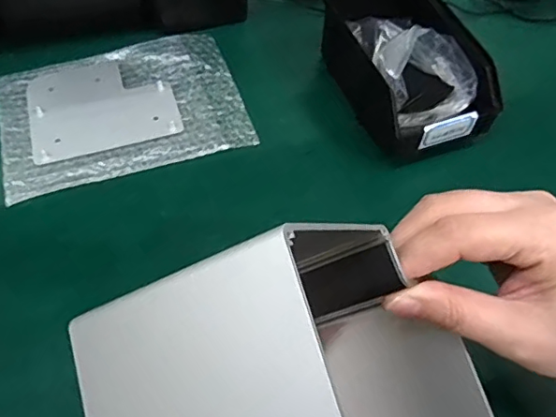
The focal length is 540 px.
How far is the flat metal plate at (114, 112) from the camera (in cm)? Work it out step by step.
Edge pixels: (29, 125), (173, 93)
Actual span ≈ 14.2 cm
Span in the image = √((173 - 29)² + (125 - 93)²) = 148 px
Distance from the camera = focal length × actual span / span in the image = 540 × 14.2 / 148 = 51.8 cm
